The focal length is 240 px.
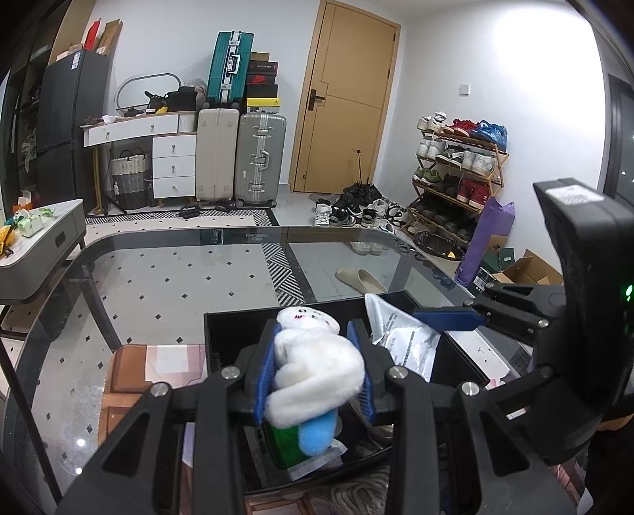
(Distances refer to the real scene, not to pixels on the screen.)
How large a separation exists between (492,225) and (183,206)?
2.068 m

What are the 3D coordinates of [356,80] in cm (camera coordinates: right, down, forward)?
(41.2, -183.1, 190.1)

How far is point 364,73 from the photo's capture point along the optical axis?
187.2 cm

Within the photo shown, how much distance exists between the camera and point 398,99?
204.0cm

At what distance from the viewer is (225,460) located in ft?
0.133

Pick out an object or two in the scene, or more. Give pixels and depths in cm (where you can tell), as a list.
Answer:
- black tray [222,329]: 15.8 cm
- glass table [167,277]

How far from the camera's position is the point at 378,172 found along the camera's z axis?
2.542m

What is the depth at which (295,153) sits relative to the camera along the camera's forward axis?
85.81 inches

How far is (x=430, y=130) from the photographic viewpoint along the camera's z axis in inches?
56.80

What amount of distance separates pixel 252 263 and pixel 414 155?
2.164 m

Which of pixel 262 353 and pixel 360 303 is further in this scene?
pixel 360 303

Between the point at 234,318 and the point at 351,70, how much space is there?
2.595 meters

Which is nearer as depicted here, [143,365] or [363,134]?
[143,365]

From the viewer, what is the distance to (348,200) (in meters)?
2.009

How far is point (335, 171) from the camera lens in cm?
240.4

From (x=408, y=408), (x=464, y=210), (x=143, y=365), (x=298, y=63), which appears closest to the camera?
(x=408, y=408)

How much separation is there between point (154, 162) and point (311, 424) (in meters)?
1.932

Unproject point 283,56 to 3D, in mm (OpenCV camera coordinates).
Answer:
(-285, -1868, 1590)
